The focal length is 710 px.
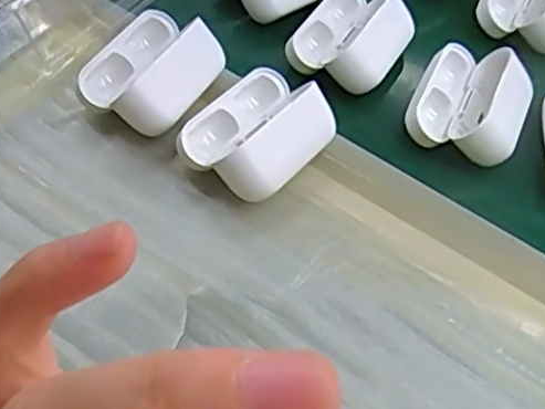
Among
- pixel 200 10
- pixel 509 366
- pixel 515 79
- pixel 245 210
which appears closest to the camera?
pixel 509 366

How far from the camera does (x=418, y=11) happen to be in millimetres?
429

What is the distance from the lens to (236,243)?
30.2cm

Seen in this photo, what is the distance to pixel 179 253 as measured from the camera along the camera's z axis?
0.294m

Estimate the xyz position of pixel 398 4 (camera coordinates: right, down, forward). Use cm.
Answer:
(6.7, -10.6, 37.7)

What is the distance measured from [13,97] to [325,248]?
166 mm

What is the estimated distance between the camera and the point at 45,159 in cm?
32.4

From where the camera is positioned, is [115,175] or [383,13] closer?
[115,175]

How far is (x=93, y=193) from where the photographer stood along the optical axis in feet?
1.028

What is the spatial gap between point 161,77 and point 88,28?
7.3 cm

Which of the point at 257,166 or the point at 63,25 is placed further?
the point at 63,25

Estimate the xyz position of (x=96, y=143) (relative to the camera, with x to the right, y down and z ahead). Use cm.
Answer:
(-8.3, -2.9, 33.4)

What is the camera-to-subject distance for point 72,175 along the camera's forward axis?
0.320 meters

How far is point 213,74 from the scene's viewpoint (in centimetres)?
34.5

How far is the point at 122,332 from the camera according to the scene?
271 millimetres

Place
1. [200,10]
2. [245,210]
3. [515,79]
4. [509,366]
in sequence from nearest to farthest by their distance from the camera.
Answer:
[509,366], [245,210], [515,79], [200,10]

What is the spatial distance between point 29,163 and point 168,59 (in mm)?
79

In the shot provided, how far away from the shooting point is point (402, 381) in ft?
0.906

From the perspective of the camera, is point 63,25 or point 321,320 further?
point 63,25

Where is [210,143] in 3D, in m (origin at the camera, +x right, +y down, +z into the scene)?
(-0.028, -0.028, 0.322)

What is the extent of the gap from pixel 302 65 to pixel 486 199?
11.6cm

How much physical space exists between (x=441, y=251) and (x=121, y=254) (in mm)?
222

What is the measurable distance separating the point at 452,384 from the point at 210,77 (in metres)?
0.178
